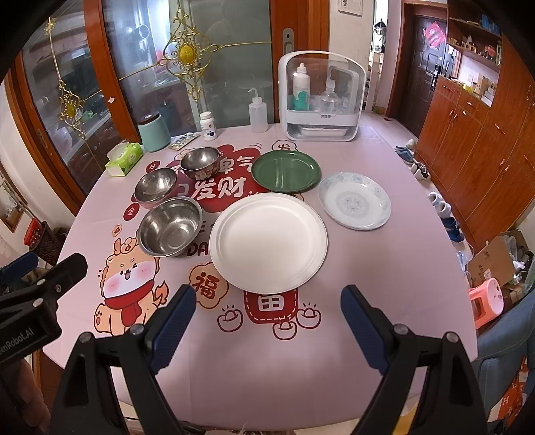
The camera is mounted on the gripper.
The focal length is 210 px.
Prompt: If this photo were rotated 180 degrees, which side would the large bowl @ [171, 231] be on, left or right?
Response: right

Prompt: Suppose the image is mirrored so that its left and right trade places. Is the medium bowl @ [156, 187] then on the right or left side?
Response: right

